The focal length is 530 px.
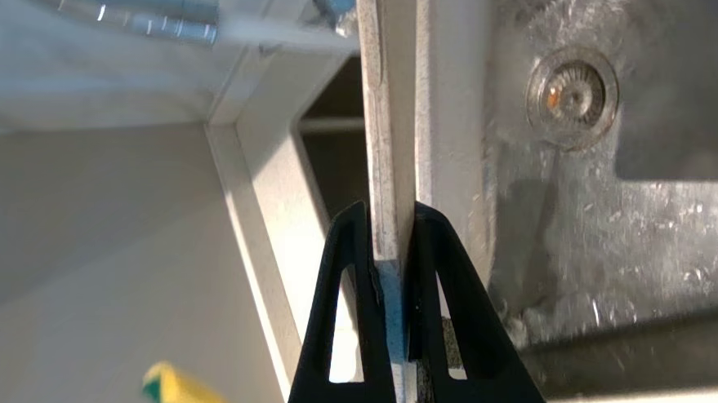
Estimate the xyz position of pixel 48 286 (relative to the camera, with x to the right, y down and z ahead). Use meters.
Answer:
(-0.404, 0.111, 0.662)

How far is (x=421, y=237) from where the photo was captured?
114 mm

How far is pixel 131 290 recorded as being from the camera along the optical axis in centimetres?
70.8

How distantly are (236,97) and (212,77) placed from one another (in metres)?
0.08

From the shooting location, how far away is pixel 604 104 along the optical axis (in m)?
0.57

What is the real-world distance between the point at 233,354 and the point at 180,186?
265 mm

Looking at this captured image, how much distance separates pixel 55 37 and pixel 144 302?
1.150 feet

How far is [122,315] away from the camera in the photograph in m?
0.69

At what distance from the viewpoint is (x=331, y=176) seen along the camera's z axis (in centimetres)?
71.0

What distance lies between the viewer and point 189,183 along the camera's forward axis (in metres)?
0.80

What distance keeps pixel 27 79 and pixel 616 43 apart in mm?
651

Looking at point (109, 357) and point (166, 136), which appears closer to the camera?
point (109, 357)

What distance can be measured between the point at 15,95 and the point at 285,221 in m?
0.37

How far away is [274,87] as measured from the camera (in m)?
0.74

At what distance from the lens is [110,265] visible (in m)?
0.71

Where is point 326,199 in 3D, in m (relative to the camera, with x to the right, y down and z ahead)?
(-0.044, -0.002, 0.694)

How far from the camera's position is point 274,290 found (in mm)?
781

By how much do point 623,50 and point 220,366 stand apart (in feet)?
2.07

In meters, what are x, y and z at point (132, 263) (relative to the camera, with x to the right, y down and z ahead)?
(-0.317, 0.086, 0.722)
